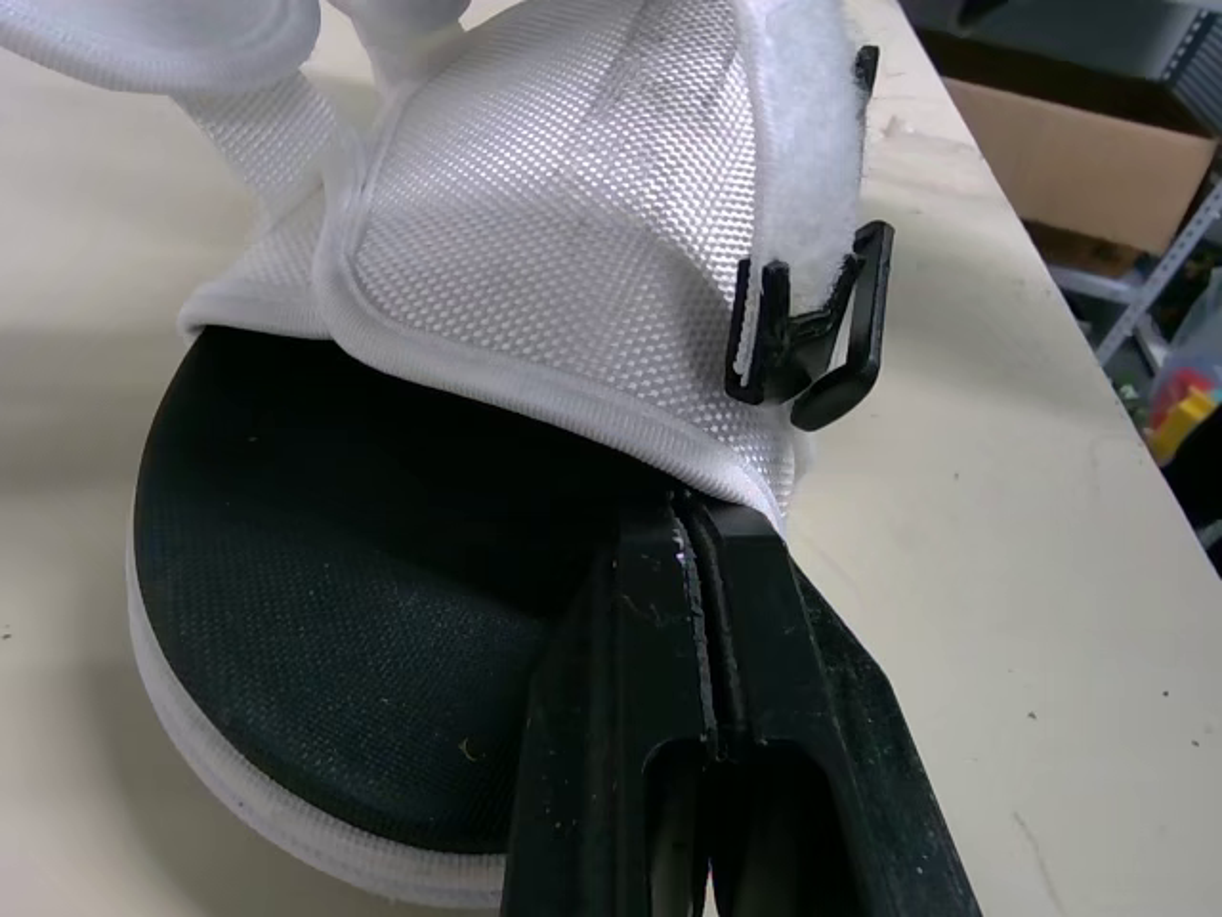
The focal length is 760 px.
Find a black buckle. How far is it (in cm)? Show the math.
Pixel: (795, 344)
Opposite edges: (734, 315), (883, 330)
Size in pixels = sqrt((883 - 734)^2 + (330 - 315)^2) = 150 px
Real size: about 1.7 cm
Depth = focal length * real size / size in pixels = 760 * 1.7 / 150 = 8.6 cm
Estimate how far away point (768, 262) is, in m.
0.081
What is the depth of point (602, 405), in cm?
8.2
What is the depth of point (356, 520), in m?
0.099
